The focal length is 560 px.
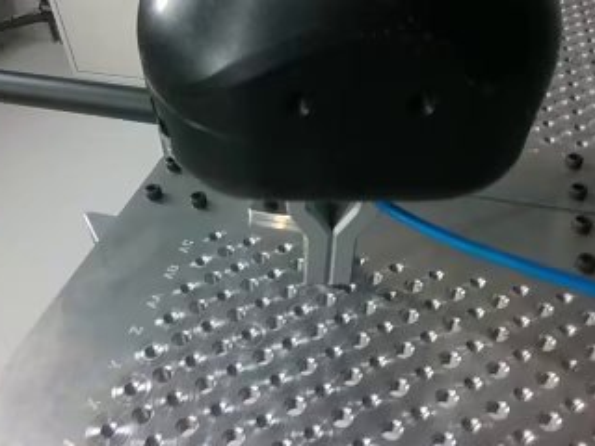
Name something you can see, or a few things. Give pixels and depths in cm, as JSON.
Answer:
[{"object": "table", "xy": [276, 370], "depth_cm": 24.7}]

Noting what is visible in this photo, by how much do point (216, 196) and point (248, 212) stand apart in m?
0.03

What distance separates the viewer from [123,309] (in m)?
0.27

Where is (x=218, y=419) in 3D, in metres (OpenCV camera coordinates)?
(-0.032, 0.080, 0.229)

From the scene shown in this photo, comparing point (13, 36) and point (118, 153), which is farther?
point (13, 36)

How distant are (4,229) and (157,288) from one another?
1289 millimetres

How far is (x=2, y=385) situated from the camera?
0.798 ft

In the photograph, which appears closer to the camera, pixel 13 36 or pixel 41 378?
pixel 41 378

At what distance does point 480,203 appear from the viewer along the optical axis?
32.9cm

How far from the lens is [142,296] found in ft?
0.92

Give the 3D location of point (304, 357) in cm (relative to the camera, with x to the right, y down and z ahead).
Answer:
(0.3, 6.0, 25.1)

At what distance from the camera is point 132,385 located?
24.2 cm

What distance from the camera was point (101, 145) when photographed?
1617mm

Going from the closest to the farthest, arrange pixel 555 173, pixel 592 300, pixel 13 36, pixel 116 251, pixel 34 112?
1. pixel 592 300
2. pixel 116 251
3. pixel 555 173
4. pixel 34 112
5. pixel 13 36

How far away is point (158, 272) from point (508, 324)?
0.17 m

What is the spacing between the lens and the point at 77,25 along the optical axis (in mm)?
1727

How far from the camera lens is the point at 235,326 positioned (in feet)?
0.87

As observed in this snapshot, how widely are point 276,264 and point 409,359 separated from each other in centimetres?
8.5
